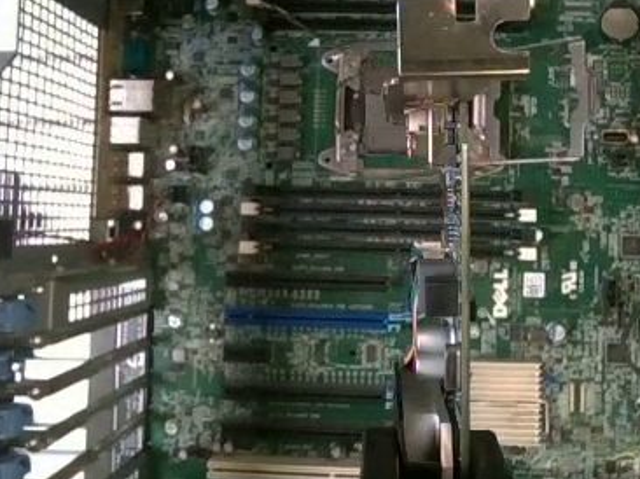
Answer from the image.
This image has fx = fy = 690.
The spot at pixel (9, 194) sits 10.6 inches from the camera.
Measured from the camera, the spot at pixel (189, 152) is 15.4 inches away.
A string stretched from the spot at pixel (214, 189) to the spot at pixel (97, 128) would measure 2.8 inches.
